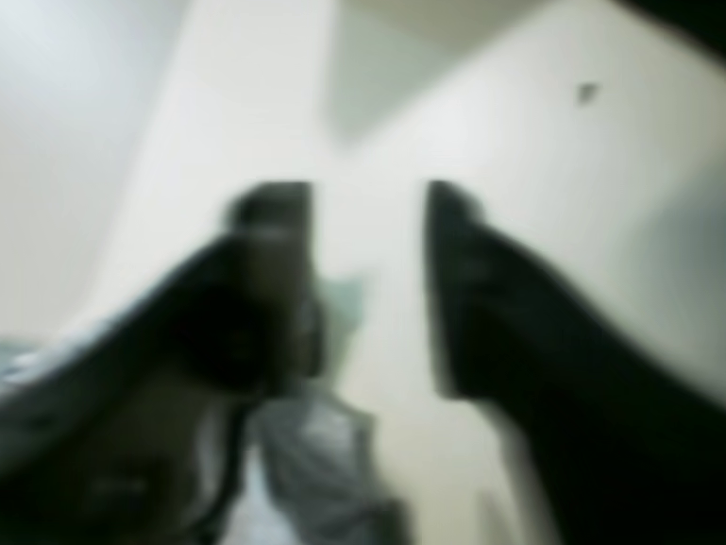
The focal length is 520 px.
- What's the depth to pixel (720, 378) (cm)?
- 18.7cm
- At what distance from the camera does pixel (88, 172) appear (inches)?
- 10.2in
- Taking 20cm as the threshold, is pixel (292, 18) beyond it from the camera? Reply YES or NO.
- YES
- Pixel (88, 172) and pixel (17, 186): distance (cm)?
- 4.2cm
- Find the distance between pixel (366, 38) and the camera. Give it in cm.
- 23.9cm
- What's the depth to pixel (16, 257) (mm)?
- 258mm
